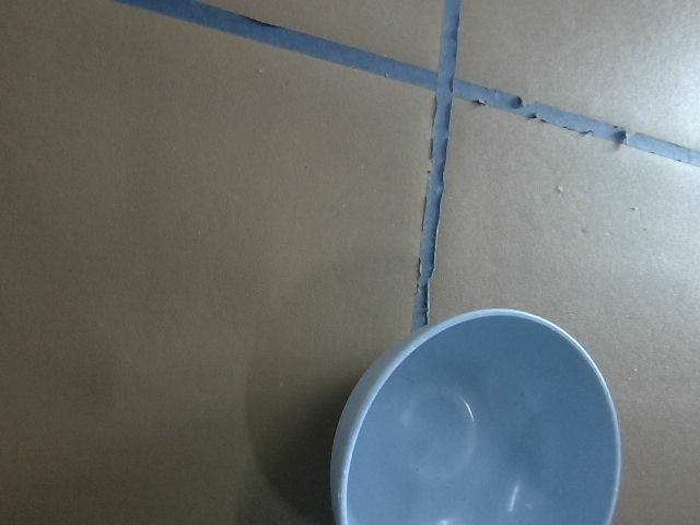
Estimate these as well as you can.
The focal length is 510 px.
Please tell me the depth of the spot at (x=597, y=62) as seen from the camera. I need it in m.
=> 0.301
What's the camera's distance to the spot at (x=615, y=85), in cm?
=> 30.6
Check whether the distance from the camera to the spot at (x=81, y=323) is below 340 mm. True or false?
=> true
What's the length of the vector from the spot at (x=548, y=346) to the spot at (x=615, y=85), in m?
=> 0.184
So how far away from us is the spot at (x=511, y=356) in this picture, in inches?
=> 9.0
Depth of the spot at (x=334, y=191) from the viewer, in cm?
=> 23.9
